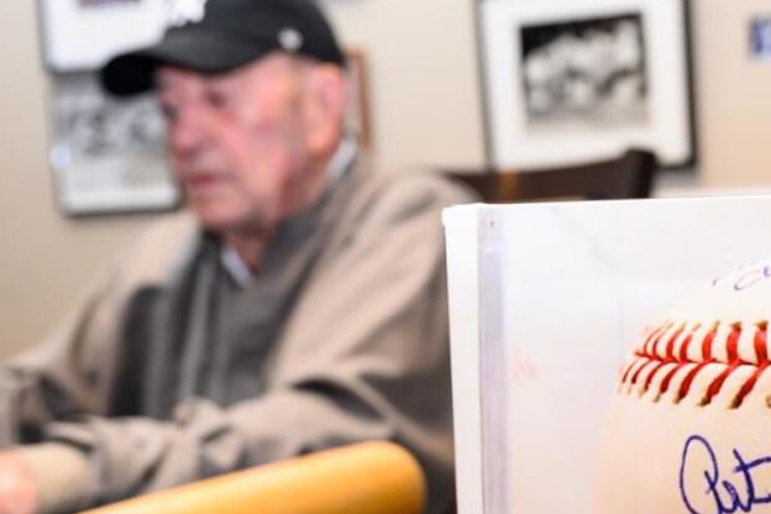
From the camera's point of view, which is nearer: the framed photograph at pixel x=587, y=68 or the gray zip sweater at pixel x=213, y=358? the gray zip sweater
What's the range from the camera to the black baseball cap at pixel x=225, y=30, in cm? roughly 202.3 centimetres
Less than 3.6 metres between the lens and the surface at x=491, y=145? yes
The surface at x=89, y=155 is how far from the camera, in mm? roughly 2866 millimetres
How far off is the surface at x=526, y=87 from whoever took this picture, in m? roughly 2.590 metres
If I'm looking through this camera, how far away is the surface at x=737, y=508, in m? roughly 1.009 metres
